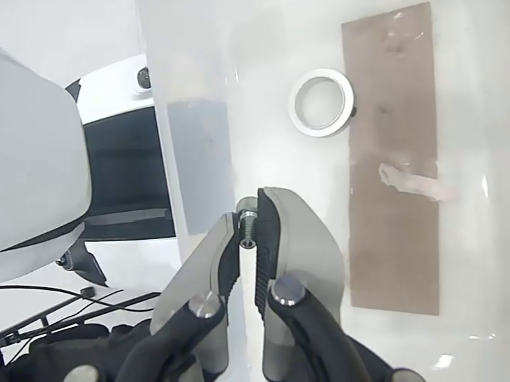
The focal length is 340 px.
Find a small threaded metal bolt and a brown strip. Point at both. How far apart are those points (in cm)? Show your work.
Small threaded metal bolt: pixel (247, 242), depth ≈ 12.7 cm
Brown strip: pixel (390, 65), depth ≈ 23.2 cm
Offset across the image ≈ 15.4 cm
Depth offset = 23.2 - 12.7 = 10.5 cm
Total distance = sqrt(offset across the image^2 + depth offset^2) = sqrt(15.4^2 + 10.5^2) = 18.6 cm
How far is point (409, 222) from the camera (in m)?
0.239
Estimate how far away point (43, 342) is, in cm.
94.7
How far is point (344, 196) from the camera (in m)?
0.258
